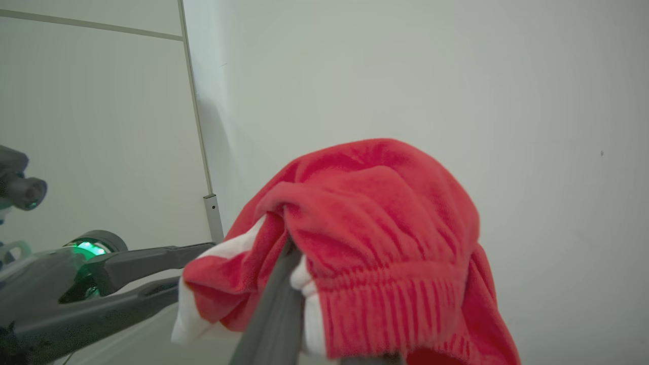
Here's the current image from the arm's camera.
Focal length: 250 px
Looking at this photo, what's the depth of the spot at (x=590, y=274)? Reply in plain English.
Close to 16.7in.
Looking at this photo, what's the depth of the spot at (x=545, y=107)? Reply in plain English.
Close to 16.1in.
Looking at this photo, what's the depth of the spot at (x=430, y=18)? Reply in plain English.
Close to 19.0in.
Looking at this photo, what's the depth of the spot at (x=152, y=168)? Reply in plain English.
Close to 29.7in.
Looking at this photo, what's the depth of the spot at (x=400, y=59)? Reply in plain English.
Close to 21.4in.
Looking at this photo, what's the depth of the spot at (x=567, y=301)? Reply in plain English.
Close to 18.1in.
